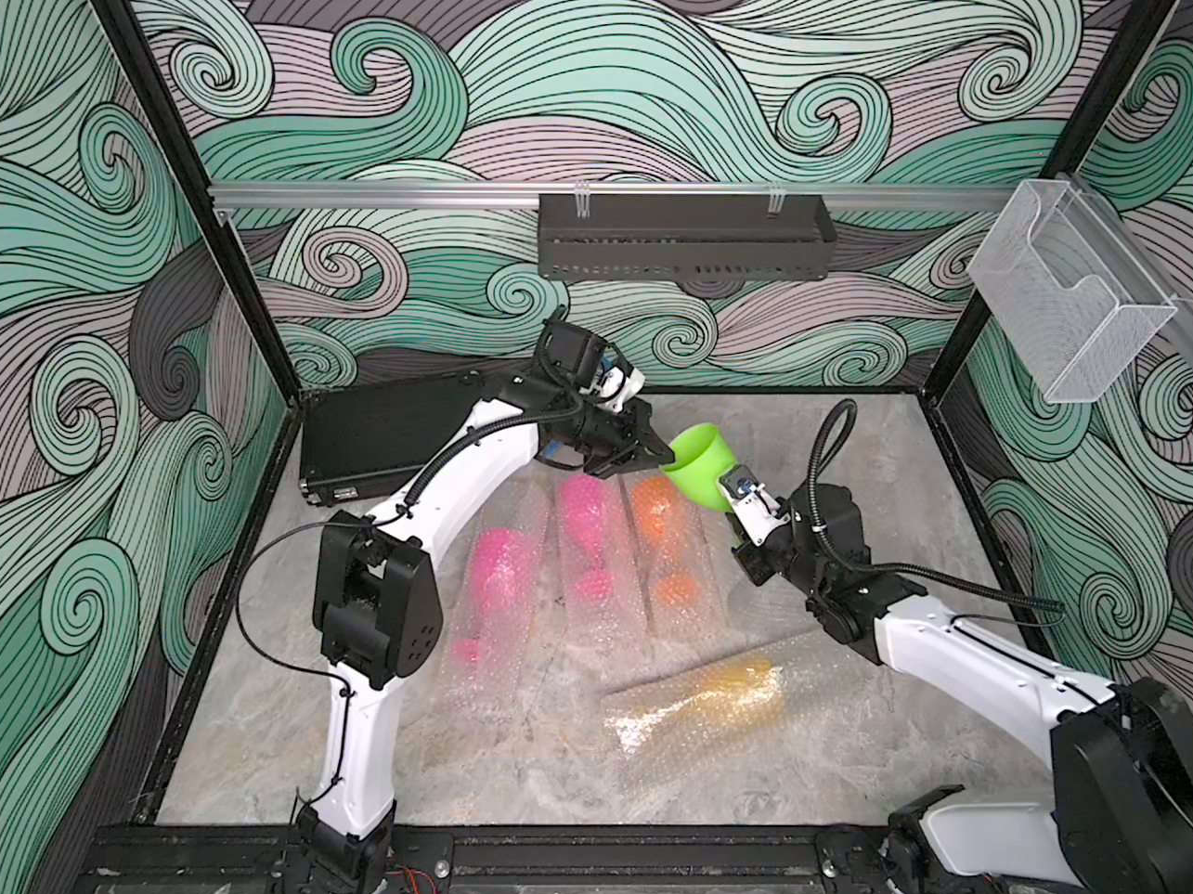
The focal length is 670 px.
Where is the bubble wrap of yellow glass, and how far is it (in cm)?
(803, 704), 80.3 cm
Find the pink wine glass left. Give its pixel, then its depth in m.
(503, 558), 0.915 m
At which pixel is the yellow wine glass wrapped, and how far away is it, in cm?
(750, 691), 79.4 cm
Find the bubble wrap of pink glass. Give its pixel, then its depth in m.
(494, 652), 0.845 m
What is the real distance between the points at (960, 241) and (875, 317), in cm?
17.4
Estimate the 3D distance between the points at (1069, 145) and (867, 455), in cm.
51.1
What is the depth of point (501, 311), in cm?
116.0
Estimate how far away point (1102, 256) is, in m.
0.841
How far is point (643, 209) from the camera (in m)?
0.965
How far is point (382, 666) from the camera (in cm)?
54.3
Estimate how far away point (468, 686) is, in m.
0.813
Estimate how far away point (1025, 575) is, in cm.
103.3
